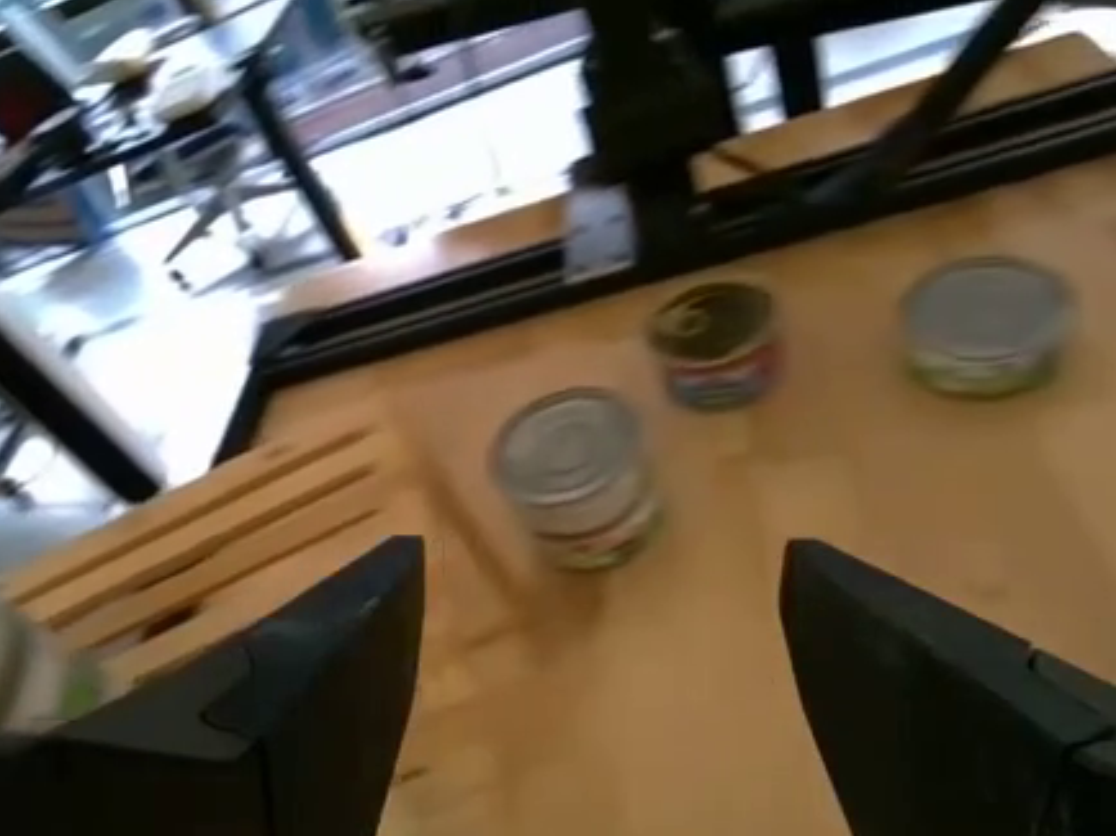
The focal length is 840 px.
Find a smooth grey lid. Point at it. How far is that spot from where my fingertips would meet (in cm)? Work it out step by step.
Where the fingertips would meet: at (609, 575), depth ≈ 11.0 cm
Smooth grey lid: at (567, 443), depth ≈ 45.1 cm
Ahead = object depth - fingertip depth = 45.1 - 11.0 = 34.1 cm
Right of the fingertips ≈ 0.9 cm
Down from the fingertips ≈ -1.2 cm
Total distance = √(ahead² + right² + down²) = √(34.1² + 0.9² + (-1.2)²) = 34.1 cm
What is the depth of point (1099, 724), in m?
0.06
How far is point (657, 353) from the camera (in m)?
0.51
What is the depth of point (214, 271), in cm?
301.5
